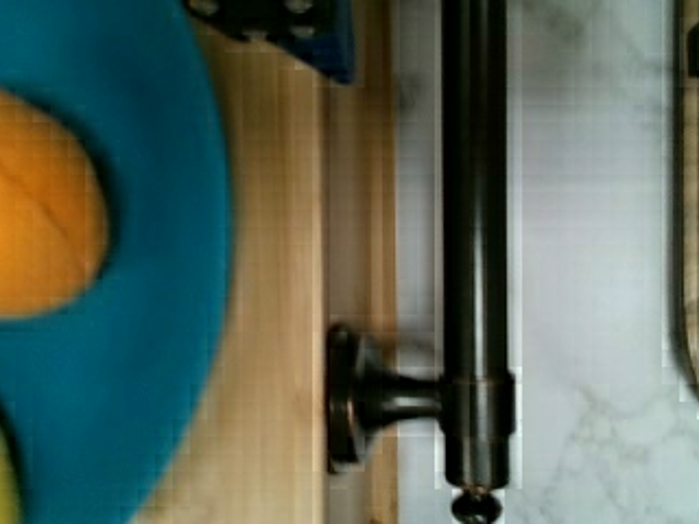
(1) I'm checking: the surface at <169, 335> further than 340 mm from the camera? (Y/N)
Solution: N.
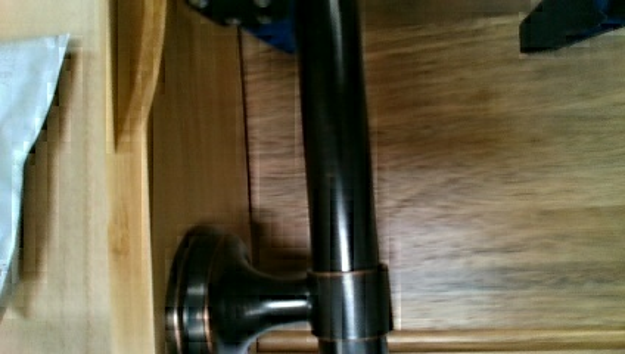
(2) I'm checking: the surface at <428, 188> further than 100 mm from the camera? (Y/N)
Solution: Y.
